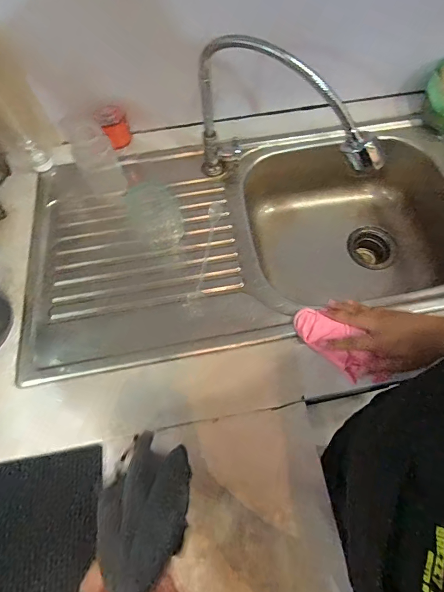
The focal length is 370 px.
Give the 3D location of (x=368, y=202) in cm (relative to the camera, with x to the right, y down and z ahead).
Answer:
(34.0, -21.8, 82.0)

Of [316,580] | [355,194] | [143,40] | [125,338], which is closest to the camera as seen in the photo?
[316,580]

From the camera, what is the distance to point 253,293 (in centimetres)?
60.9

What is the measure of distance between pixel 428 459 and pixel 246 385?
0.274 meters

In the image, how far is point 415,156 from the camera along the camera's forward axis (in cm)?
72.7

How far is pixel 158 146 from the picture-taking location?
76.8cm

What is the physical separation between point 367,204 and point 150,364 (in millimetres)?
598

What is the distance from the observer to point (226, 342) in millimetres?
577

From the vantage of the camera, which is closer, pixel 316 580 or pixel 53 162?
pixel 316 580

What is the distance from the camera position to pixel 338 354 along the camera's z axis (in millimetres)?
553

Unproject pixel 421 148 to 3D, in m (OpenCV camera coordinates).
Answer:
(0.414, -0.306, 0.714)

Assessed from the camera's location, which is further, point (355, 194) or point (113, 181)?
point (355, 194)

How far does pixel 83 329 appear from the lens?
0.606 metres

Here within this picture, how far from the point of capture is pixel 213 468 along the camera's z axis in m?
0.521

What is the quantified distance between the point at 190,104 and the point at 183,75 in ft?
0.242

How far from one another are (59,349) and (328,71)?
0.729 meters

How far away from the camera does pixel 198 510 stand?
502mm

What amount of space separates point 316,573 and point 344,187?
70.0 centimetres

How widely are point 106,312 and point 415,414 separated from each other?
1.644 ft

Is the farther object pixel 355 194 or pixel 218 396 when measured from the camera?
pixel 355 194

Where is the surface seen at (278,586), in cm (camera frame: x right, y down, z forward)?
(6.8, 33.9, 47.1)

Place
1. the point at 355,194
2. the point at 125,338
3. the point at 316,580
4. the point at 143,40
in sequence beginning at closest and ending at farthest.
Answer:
the point at 316,580 < the point at 125,338 < the point at 143,40 < the point at 355,194

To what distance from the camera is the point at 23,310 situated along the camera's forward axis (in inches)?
24.75
